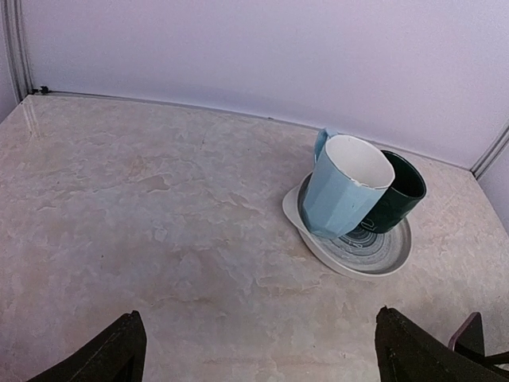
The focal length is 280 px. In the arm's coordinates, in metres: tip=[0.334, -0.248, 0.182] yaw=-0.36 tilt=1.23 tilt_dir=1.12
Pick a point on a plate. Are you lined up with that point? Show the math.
Plate: at (361, 255)
Where the gripper would land, going straight down: (209, 376)
Error right in the image ≈ 0.182 m
Error up in the image ≈ 0.147 m
Image right, in the arm's axes = (cos(yaw), sin(yaw)) = (cos(-0.36), sin(-0.36)) = (0.936, -0.352)
Image up, in the arm's axes = (-sin(yaw), cos(yaw)) = (0.352, 0.936)
Move = error right * image right + error up * image up = 0.182 * (0.936, -0.352) + 0.147 * (0.352, 0.936) = (0.222, 0.074) m
Target = tip + move = (0.334, -0.248) + (0.222, 0.074) = (0.556, -0.174) m
Distance to move = sqrt(0.222^2 + 0.074^2) = 0.234 m
Lined up (within 0.02 m)? 0.234 >= 0.02, so no
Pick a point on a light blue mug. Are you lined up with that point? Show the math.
Light blue mug: at (345, 185)
Where the gripper would land, going straight down: (209, 376)
Error right in the image ≈ 0.104 m
Error up in the image ≈ 0.156 m
Image right, in the arm's axes = (cos(yaw), sin(yaw)) = (cos(-0.36), sin(-0.36)) = (0.936, -0.352)
Image up, in the arm's axes = (-sin(yaw), cos(yaw)) = (0.352, 0.936)
Move = error right * image right + error up * image up = 0.104 * (0.936, -0.352) + 0.156 * (0.352, 0.936) = (0.152, 0.109) m
Target = tip + move = (0.334, -0.248) + (0.152, 0.109) = (0.486, -0.139) m
Distance to move = sqrt(0.152^2 + 0.109^2) = 0.187 m
Lined up (within 0.02 m)? 0.187 >= 0.02, so no
